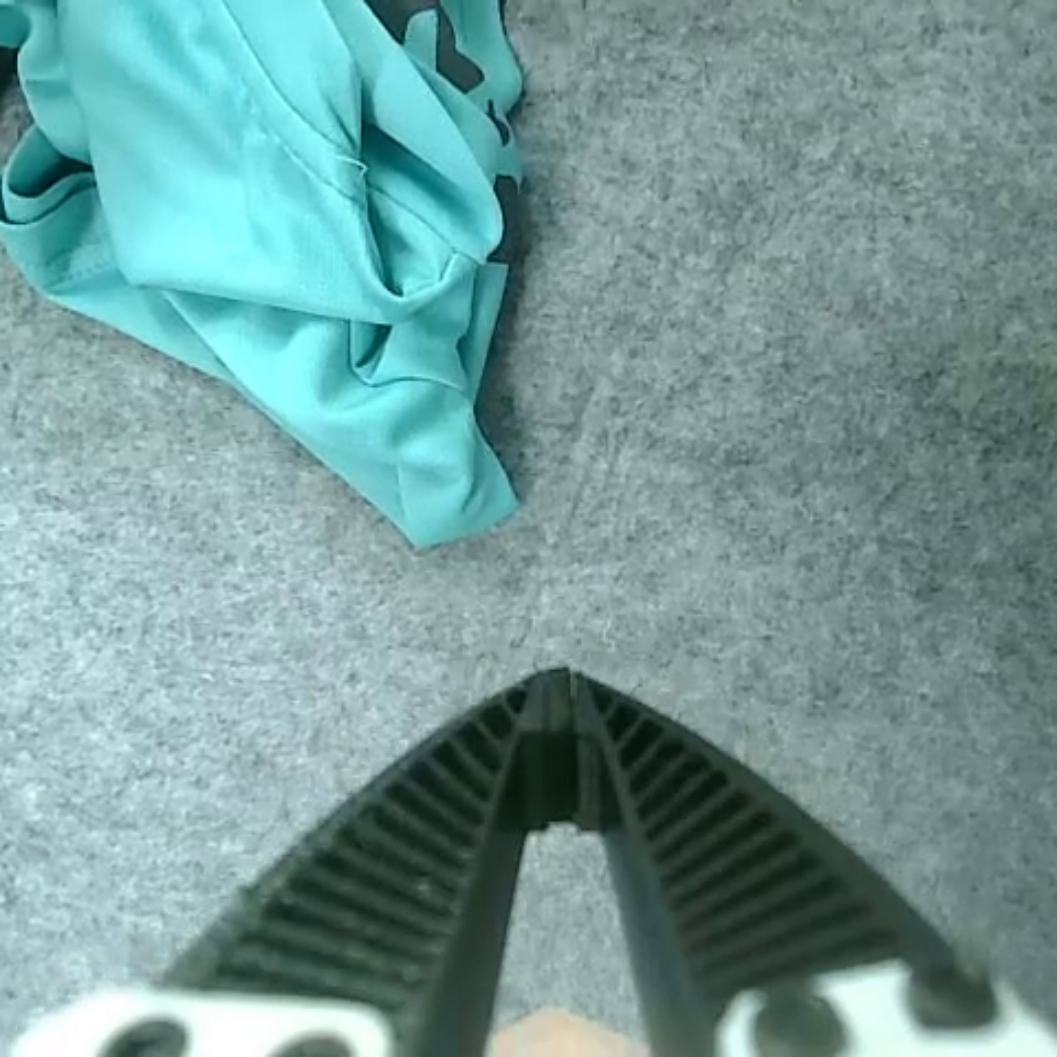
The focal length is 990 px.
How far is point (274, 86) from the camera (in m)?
0.205
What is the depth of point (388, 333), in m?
0.232
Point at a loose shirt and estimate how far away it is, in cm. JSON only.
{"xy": [285, 241], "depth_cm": 21.8}
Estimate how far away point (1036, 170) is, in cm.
25.0
